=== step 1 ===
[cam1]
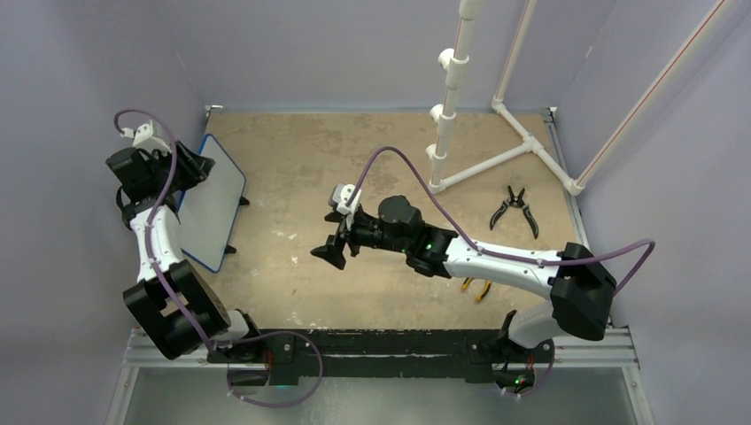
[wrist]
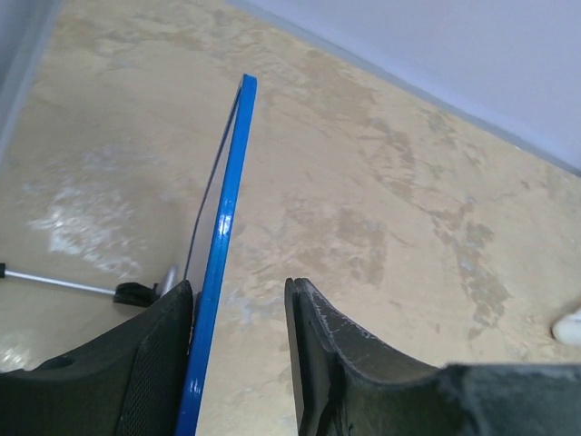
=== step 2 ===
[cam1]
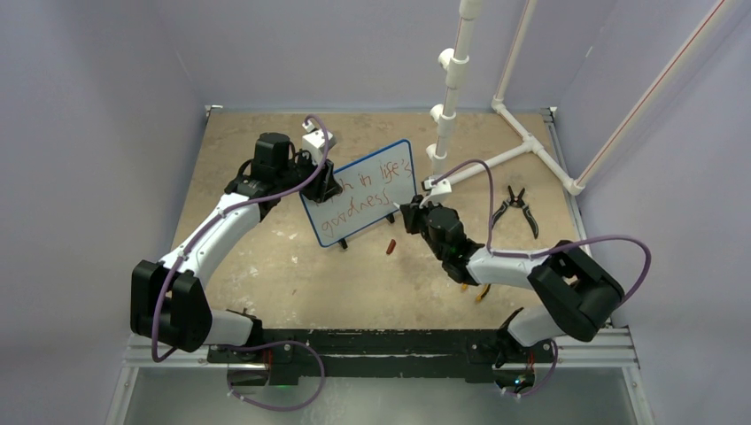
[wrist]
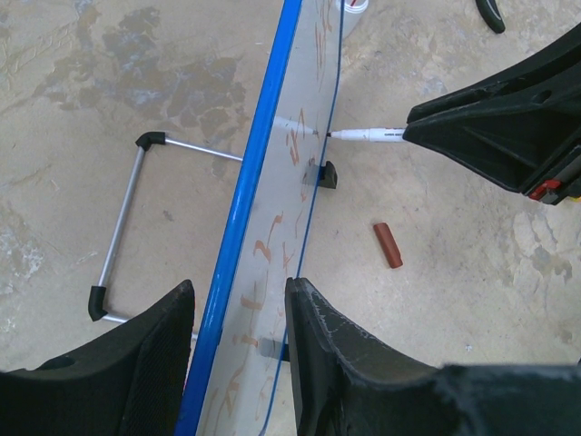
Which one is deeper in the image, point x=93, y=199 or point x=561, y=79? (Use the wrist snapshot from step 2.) point x=93, y=199
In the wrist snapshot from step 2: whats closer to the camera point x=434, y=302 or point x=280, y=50 point x=280, y=50
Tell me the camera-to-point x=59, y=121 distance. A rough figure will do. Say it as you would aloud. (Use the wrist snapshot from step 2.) thirty-one centimetres
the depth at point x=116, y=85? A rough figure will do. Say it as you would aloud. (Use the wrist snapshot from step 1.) thirty-six centimetres
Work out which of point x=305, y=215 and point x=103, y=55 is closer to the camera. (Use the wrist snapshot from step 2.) point x=305, y=215
